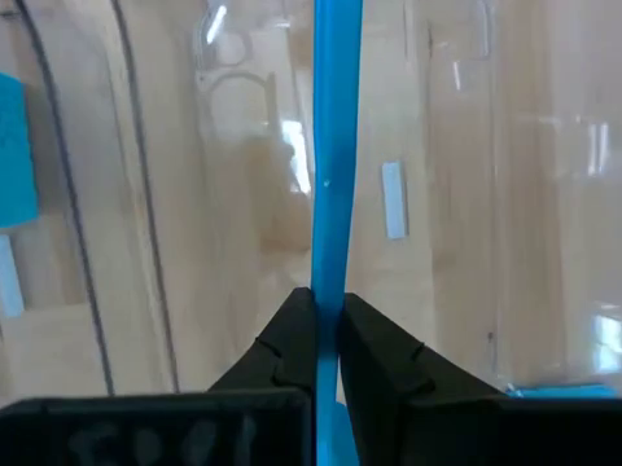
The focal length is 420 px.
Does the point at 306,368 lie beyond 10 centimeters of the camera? Nope.
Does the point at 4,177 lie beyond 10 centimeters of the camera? Yep.
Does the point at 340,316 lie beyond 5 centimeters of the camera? Yep.
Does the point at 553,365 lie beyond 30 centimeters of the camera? Nope.
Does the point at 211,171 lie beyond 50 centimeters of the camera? Nope.
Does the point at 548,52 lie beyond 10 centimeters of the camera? Yep.
